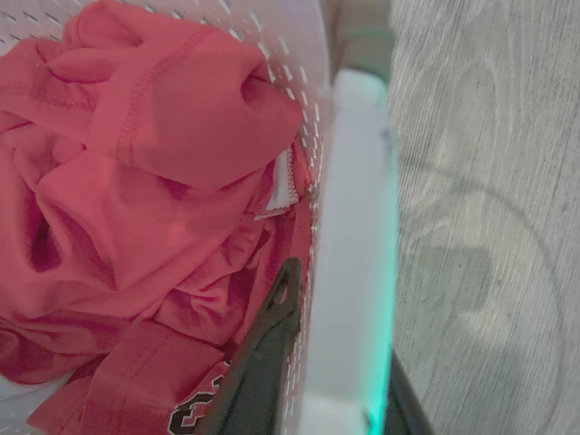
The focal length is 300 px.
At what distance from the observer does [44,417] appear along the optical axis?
0.152m

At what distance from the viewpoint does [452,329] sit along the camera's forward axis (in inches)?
7.87

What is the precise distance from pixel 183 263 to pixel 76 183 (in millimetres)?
58

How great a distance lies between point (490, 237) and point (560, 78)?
119mm

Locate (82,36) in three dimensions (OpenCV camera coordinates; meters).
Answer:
(-0.093, -0.081, 0.135)

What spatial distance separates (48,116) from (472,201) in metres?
0.240

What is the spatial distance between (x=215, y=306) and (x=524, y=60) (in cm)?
25.3

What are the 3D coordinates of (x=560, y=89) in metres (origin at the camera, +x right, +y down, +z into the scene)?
(0.185, -0.088, 0.184)

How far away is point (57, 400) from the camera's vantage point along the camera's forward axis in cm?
15.8

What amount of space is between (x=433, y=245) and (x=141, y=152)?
181mm

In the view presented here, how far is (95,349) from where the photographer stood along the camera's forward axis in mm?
167

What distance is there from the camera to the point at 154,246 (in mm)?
140

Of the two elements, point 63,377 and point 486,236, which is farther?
point 486,236

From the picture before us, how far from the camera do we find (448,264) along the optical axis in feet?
0.652

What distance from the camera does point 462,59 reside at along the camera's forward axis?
7.52 inches

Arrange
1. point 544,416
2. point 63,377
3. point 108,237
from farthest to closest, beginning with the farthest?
point 544,416 > point 63,377 > point 108,237

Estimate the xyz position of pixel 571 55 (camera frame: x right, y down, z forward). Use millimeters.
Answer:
(193, -111, 182)

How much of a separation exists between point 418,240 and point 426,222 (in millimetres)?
13

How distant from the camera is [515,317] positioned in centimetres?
19.4

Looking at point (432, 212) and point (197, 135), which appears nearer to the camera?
point (197, 135)

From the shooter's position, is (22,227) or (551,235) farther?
(551,235)

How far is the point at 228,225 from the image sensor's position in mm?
144

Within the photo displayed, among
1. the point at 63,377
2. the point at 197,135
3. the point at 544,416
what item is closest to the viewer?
the point at 197,135
